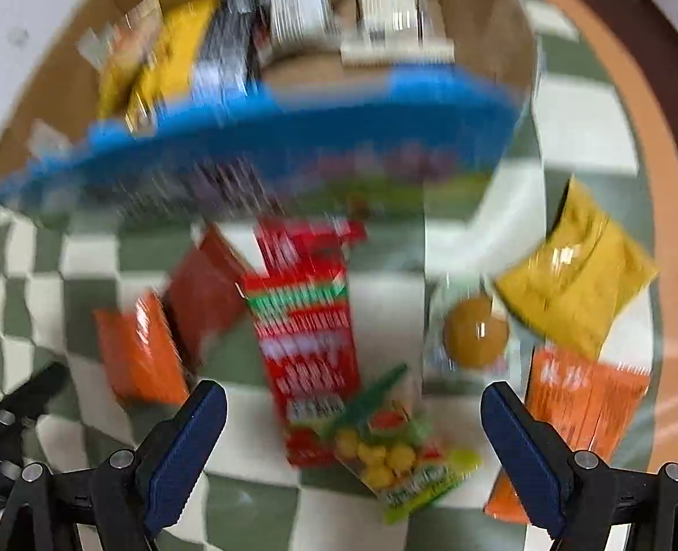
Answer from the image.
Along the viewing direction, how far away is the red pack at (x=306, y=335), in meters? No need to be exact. Depth: 0.20 m.
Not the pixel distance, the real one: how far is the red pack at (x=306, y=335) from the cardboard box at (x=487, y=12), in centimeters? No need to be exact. Just about 21 cm.
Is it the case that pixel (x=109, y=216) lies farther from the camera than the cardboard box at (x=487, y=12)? yes
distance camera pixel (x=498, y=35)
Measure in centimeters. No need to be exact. I'd say 13 cm.
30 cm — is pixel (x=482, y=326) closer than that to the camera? yes
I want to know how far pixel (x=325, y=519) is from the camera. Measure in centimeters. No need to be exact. Depth: 20 cm.
